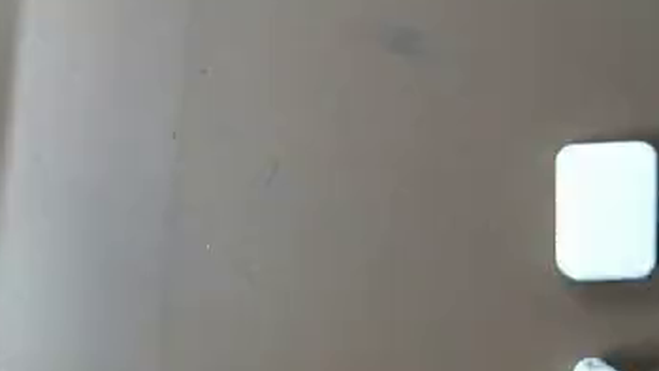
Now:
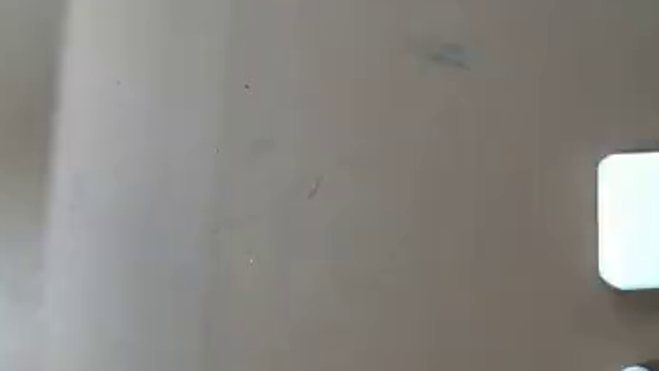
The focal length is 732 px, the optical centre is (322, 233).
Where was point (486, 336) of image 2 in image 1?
[442, 326]
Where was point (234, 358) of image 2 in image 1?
[190, 345]
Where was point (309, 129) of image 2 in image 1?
[266, 116]
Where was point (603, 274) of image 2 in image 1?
[559, 264]
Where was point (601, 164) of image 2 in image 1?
[559, 154]
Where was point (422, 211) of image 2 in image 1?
[379, 201]
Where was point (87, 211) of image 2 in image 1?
[44, 197]
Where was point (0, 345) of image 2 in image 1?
out of view
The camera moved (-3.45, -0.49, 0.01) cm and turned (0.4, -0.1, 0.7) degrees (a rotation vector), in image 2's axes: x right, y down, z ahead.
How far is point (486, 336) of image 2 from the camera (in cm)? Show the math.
Match in image 1: (442, 326)
Lens distortion: small
Corrected for the turn = (442, 326) rotated by (-0.4, 0.1, -0.7) degrees = (445, 330)
Parallax in x = 445 - 486 = -41 px
Pixels from centre = 445 - 322 = 123 px
Depth = (focal length * move right - pixels from centre * move ahead) / parallax = (732 * (-3.45) - 123 * 0.01) / (-41) = (-2525.4 - 1.23) / (-41) = -2526.63 / (-41) = 61.6 cm
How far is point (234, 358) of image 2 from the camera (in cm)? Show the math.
Match in image 1: (190, 345)
Lens distortion: small
Corrected for the turn = (190, 345) rotated by (-0.4, 0.1, -0.7) degrees = (193, 352)
Parallax in x = 193 - 234 = -41 px
Pixels from centre = 193 - 322 = -129 px
Depth = (focal length * move right - pixels from centre * move ahead) / parallax = (732 * (-3.45) - (-129) * 0.01) / (-41) = (-2525.4 - (-1.29)) / (-41) = -2524.11 / (-41) = 61.6 cm
